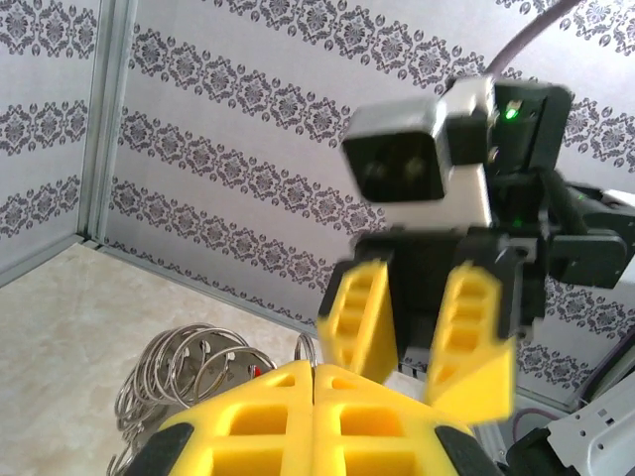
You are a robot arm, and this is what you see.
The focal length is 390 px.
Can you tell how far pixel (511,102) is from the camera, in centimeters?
21.0 centimeters, roughly.
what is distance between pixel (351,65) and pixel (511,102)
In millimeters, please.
~431 millimeters
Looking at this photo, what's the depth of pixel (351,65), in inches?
23.4 inches, roughly.
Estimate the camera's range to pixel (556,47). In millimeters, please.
544 millimeters from the camera.
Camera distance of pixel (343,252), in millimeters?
That's 719 millimeters.
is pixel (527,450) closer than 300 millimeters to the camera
no
